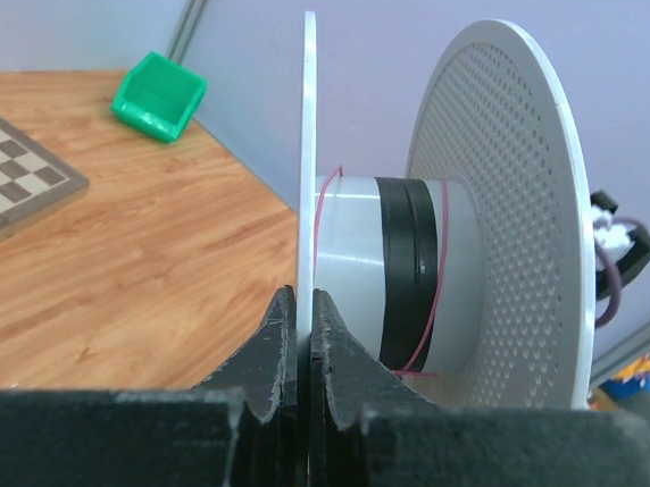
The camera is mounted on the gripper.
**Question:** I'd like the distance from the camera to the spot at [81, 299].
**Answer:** It's roughly 22.0in from the lens.

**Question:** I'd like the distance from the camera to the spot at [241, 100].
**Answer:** It's roughly 40.4in from the lens.

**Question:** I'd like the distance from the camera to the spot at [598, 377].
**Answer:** It's roughly 32.9in from the lens.

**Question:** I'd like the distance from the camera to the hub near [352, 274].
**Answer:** It's roughly 6.3in from the lens.

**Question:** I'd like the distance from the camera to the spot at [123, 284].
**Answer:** It's roughly 23.9in from the lens.

